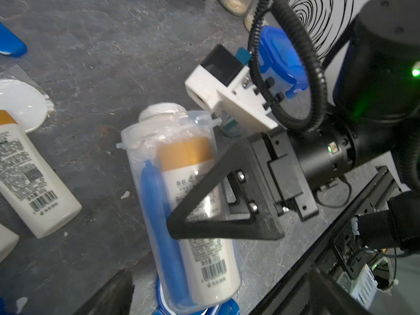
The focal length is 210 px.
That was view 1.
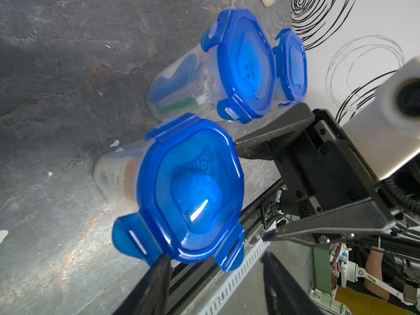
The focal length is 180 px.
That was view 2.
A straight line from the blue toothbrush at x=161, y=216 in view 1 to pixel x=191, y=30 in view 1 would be 0.391 metres long.
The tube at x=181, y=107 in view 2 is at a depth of 0.196 metres.
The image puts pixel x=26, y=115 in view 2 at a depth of 0.163 metres.
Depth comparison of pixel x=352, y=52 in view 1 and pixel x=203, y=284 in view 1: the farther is pixel x=203, y=284 in view 1.
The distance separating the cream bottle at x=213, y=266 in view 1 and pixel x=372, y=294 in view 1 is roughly 0.387 metres.
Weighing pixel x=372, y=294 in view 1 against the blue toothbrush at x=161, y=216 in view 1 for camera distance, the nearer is the blue toothbrush at x=161, y=216 in view 1.
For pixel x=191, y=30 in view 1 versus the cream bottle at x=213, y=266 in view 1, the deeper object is pixel x=191, y=30 in view 1.
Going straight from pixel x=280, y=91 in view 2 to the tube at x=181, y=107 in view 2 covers 0.126 metres.
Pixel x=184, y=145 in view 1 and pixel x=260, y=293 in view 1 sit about 0.231 metres from each other.
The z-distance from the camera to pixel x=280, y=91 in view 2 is 0.223 metres.
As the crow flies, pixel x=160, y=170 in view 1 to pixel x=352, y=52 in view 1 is 0.150 metres.
